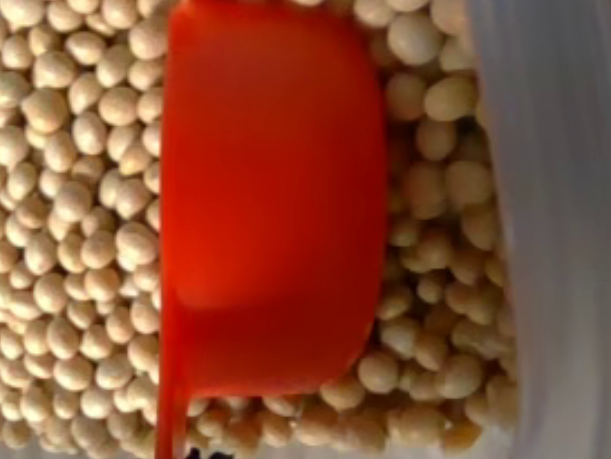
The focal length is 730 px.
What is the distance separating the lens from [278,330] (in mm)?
102

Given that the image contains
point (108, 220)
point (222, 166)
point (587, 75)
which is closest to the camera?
point (587, 75)

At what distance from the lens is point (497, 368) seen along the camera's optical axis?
115mm

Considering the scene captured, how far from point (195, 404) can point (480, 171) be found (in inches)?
2.43

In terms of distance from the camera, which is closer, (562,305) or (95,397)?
(562,305)

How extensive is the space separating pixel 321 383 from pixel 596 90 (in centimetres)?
5.7

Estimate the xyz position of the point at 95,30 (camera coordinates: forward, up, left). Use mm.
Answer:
(125, 35, 37)

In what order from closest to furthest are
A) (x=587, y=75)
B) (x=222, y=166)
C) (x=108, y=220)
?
1. (x=587, y=75)
2. (x=222, y=166)
3. (x=108, y=220)

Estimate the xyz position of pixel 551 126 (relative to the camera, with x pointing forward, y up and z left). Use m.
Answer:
(0.073, 0.009, -0.022)

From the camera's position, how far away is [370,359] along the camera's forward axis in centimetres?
11.9

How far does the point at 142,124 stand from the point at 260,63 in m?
0.03

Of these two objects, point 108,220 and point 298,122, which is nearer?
point 298,122

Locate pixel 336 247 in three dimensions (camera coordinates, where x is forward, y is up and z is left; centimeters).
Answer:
(10.3, -0.3, -0.4)

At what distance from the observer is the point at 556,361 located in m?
0.07

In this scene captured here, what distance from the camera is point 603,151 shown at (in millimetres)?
73

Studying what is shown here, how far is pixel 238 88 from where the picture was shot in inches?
3.99

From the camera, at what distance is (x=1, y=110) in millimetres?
134

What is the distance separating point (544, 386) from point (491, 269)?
3.7cm

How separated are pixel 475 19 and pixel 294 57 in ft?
0.11

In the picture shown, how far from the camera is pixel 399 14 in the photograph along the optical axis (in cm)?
10.4

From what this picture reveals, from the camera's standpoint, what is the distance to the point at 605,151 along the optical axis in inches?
2.86

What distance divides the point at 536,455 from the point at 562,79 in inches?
1.43

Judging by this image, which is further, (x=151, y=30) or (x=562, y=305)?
(x=151, y=30)
